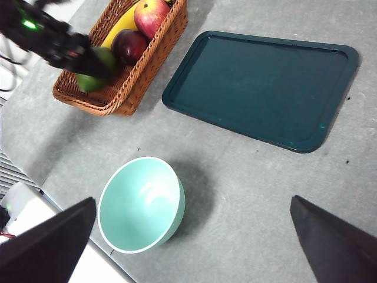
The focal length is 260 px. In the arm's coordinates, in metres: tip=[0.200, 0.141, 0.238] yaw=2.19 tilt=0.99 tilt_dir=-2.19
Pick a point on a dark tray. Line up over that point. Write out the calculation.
Dark tray: pixel (265, 88)
Spot straight below the gripper: (281, 261)
Error right in the picture ≈ 0.016 m (as if seen from straight overhead; perspective puts the point's pixel left of the landing spot)
Error up in the picture ≈ 0.227 m
Picture right, in the arm's axes = (cos(yaw), sin(yaw)) = (cos(2.19), sin(2.19)) = (-0.580, 0.814)
Picture up, in the arm's axes = (-sin(yaw), cos(yaw)) = (-0.814, -0.580)
Move = error right × picture right + error up × picture up = 0.016 × (-0.580, 0.814) + 0.227 × (-0.814, -0.580) = (-0.194, -0.119) m
Goal = tip + move = (0.200, 0.141) + (-0.194, -0.119) = (0.006, 0.022) m
Distance to move = √((-0.194)² + (-0.119)²) = 0.228 m
Lined up already (within 0.02 m)? 0.228 ≥ 0.02, so no
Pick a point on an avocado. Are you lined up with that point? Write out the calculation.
Avocado: pixel (87, 81)
Spot straight below the gripper: (281, 261)
Error right in the picture ≈ -0.280 m
Error up in the picture ≈ 0.303 m
Picture right, in the arm's axes = (cos(yaw), sin(yaw)) = (cos(2.19), sin(2.19)) = (-0.580, 0.814)
Picture up, in the arm's axes = (-sin(yaw), cos(yaw)) = (-0.814, -0.580)
Move = error right × picture right + error up × picture up = -0.280 × (-0.580, 0.814) + 0.303 × (-0.814, -0.580) = (-0.084, -0.404) m
Goal = tip + move = (0.200, 0.141) + (-0.084, -0.404) = (0.116, -0.263) m
Distance to move = √((-0.084)² + (-0.404)²) = 0.413 m
Lined up (within 0.02 m)? 0.413 ≥ 0.02, so no
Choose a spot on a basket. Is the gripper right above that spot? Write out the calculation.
Basket: pixel (126, 93)
Spot straight below the gripper: (281, 261)
Error right in the picture ≈ -0.188 m
Error up in the picture ≈ 0.245 m
Picture right, in the arm's axes = (cos(yaw), sin(yaw)) = (cos(2.19), sin(2.19)) = (-0.580, 0.814)
Picture up, in the arm's axes = (-sin(yaw), cos(yaw)) = (-0.814, -0.580)
Move = error right × picture right + error up × picture up = -0.188 × (-0.580, 0.814) + 0.245 × (-0.814, -0.580) = (-0.090, -0.295) m
Goal = tip + move = (0.200, 0.141) + (-0.090, -0.295) = (0.110, -0.154) m
Distance to move = √((-0.090)² + (-0.295)²) = 0.308 m
Lined up (within 0.02 m)? 0.308 ≥ 0.02, so no
